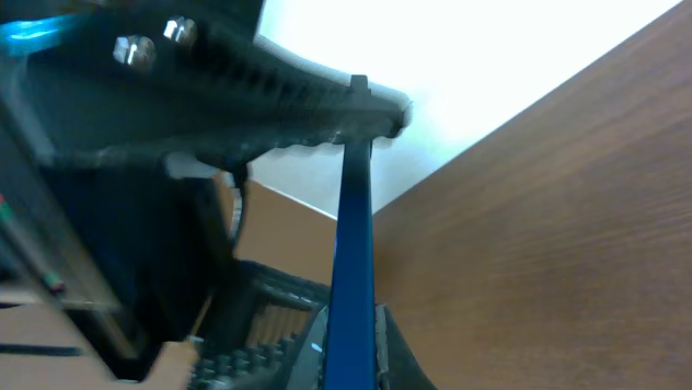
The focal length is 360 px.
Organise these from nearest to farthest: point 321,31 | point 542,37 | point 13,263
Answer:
1. point 13,263
2. point 542,37
3. point 321,31

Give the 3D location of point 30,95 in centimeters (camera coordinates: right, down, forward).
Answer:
(-6.2, -1.9, 6.8)

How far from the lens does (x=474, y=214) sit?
49.7cm

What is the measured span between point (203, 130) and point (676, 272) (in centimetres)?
31.2

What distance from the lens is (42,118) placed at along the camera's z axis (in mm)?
70

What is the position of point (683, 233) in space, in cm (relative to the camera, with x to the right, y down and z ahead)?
(23.8, 2.7, 25.1)

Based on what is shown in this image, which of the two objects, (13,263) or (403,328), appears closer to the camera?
(13,263)

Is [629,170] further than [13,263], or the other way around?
[629,170]

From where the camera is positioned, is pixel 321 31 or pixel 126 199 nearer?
pixel 126 199

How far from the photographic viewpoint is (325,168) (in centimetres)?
77.3

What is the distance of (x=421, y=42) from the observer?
0.462 metres

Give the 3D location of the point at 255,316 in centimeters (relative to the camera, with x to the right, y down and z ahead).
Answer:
(-4.0, 5.3, 15.5)

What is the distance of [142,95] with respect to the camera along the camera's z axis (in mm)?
75

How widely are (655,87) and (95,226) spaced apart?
0.440m

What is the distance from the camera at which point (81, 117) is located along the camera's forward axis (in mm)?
72

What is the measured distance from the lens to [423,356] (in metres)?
0.443

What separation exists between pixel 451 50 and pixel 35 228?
1.542ft

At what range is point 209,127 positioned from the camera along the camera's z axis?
0.081 metres

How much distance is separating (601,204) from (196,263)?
0.341 metres

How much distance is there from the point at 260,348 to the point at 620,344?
0.258 meters

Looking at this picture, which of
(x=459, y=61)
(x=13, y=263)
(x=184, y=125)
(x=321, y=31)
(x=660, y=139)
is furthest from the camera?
(x=321, y=31)

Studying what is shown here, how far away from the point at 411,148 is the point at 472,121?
0.408 feet

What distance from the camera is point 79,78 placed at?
0.070m
